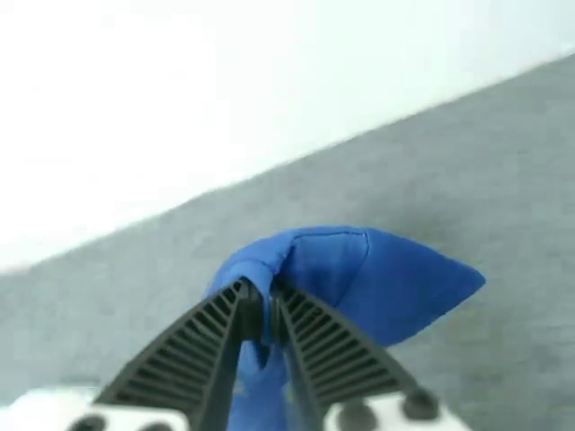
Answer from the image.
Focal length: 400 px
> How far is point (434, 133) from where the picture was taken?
452 millimeters.
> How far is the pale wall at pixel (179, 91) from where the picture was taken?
385 millimeters.
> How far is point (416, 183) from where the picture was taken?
427 millimeters.
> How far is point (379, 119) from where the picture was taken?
470 millimeters.
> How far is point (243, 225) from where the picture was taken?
457 millimeters.
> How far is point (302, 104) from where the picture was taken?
432 millimeters.
